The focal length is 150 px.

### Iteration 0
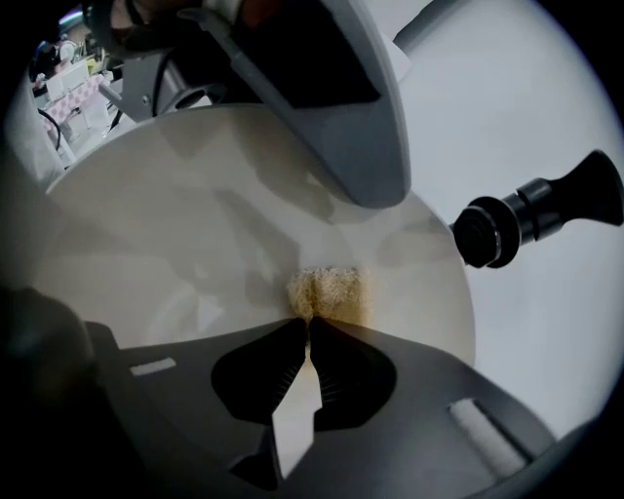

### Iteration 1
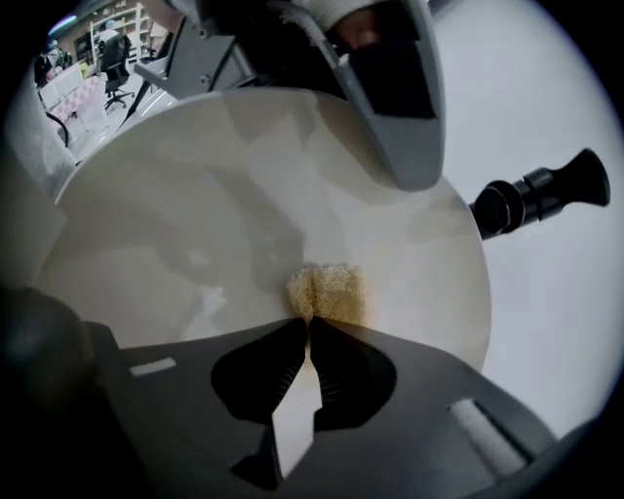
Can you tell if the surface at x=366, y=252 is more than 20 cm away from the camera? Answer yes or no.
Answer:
no
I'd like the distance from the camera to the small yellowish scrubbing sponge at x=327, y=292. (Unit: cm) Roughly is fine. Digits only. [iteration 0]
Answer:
11
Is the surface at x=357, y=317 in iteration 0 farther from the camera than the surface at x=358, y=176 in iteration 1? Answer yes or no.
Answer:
yes
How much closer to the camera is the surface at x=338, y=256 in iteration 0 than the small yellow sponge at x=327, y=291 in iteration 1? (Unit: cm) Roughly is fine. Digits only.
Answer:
2
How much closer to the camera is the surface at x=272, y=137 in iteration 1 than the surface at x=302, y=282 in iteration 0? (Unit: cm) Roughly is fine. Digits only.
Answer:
3
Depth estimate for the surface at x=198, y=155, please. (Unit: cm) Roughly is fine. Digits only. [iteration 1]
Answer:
8
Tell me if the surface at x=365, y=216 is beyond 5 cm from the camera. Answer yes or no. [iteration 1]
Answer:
yes
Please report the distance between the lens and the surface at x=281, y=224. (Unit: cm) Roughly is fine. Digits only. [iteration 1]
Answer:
9
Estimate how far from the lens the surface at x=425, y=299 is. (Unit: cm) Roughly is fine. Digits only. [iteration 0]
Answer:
9
